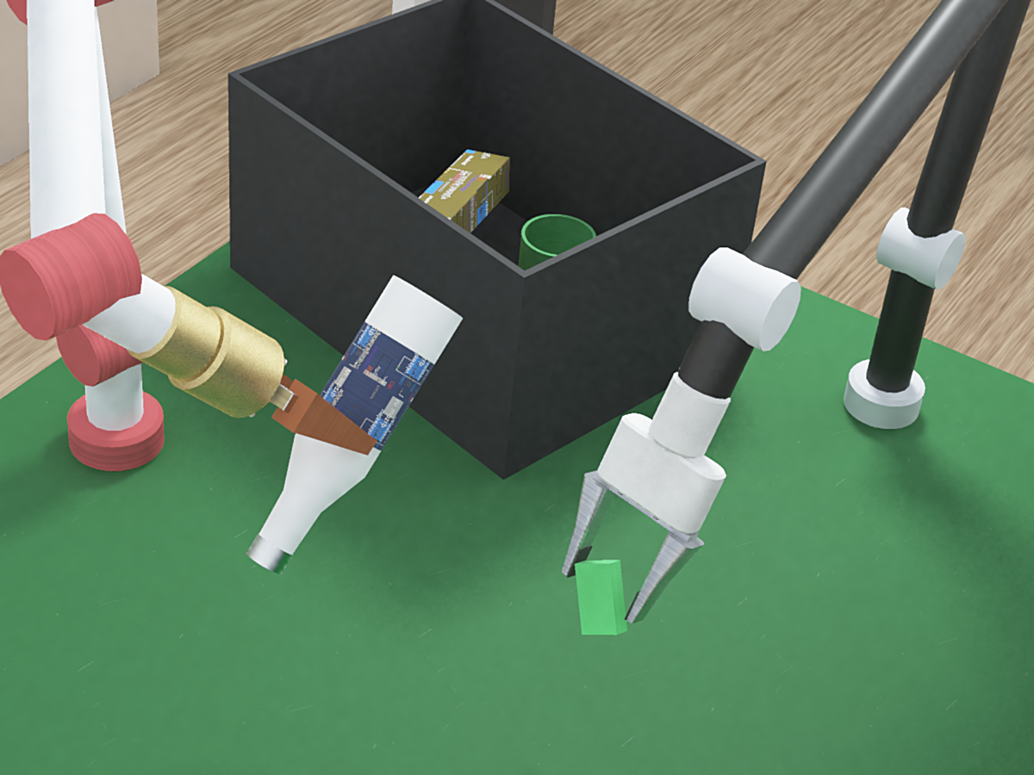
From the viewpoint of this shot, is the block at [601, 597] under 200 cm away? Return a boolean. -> True
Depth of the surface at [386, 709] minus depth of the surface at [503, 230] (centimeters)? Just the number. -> -52
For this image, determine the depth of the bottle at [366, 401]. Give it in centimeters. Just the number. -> 144
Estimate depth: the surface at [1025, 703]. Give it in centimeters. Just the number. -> 159
